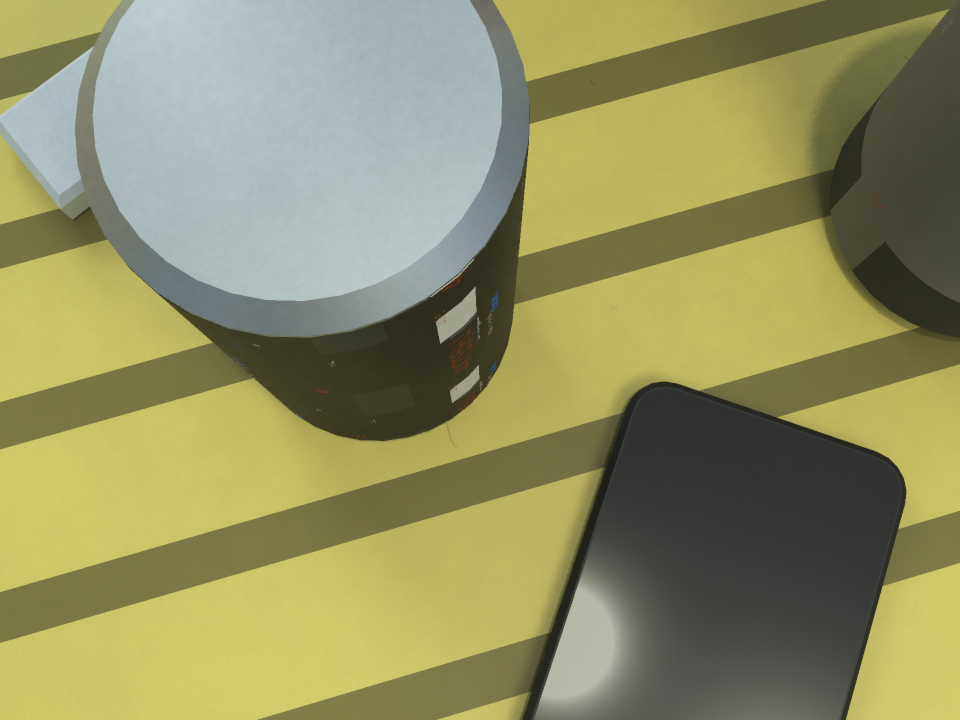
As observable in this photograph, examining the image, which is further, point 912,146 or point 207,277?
point 912,146

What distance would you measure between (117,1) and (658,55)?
0.145 meters

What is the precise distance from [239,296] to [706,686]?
6.05 inches

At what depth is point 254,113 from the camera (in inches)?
6.08

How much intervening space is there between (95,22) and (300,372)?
162 mm

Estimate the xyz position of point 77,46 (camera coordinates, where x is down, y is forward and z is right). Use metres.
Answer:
(-0.083, 0.290, -0.106)

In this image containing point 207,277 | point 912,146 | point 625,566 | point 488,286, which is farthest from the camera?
point 625,566

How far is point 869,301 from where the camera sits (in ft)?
0.899

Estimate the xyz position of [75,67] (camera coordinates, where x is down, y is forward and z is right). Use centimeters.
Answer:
(-7.4, 27.5, -10.2)

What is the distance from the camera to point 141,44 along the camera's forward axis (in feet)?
0.514

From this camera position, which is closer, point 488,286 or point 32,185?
point 488,286

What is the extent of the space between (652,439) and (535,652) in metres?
0.057

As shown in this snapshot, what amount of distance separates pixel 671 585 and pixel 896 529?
0.055m

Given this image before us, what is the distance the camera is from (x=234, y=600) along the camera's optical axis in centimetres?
26.1

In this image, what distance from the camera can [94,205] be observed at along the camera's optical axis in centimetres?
15.5

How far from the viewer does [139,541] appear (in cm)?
26.3

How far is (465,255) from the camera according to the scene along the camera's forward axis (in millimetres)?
153

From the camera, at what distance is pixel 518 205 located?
168 mm

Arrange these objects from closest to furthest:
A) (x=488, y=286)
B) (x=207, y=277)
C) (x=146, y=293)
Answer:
(x=207, y=277) → (x=488, y=286) → (x=146, y=293)

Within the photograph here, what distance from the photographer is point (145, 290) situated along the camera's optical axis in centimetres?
27.6

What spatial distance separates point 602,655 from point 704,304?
8.9 centimetres

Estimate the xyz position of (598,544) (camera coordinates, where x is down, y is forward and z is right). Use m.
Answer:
(0.043, 0.254, 0.028)

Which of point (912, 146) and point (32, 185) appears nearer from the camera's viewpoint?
point (912, 146)
